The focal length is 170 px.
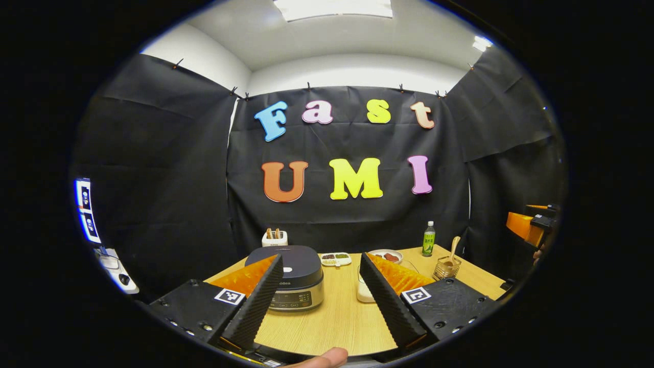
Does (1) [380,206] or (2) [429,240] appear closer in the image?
(2) [429,240]

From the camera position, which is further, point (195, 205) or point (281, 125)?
point (281, 125)

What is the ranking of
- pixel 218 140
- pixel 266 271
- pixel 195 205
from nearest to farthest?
pixel 266 271, pixel 195 205, pixel 218 140

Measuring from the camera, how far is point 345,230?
0.962 meters

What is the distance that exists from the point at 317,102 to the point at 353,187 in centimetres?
73.8

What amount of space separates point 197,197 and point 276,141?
660 mm

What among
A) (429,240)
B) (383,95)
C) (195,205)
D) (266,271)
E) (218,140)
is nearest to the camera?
(266,271)

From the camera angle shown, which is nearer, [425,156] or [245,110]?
[425,156]

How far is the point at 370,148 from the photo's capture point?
39.22 inches

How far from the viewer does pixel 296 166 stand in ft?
3.297

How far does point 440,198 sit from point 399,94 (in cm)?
93.1

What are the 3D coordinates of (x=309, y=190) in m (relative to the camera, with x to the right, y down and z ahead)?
(-0.097, 0.023, 0.991)

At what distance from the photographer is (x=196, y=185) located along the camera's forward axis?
0.753 metres

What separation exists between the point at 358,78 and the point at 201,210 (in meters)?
1.580

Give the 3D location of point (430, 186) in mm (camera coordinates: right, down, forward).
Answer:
(689, -9, 905)

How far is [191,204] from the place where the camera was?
0.710 m

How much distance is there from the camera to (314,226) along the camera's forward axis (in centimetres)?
97.1

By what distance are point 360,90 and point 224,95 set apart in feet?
3.445

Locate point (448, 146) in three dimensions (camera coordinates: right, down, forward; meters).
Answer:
(0.869, -0.330, 0.876)

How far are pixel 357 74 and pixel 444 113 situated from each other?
2.623 ft

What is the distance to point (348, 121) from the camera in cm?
101.6

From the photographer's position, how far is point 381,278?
9.4 centimetres

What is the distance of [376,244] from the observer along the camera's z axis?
0.939 meters
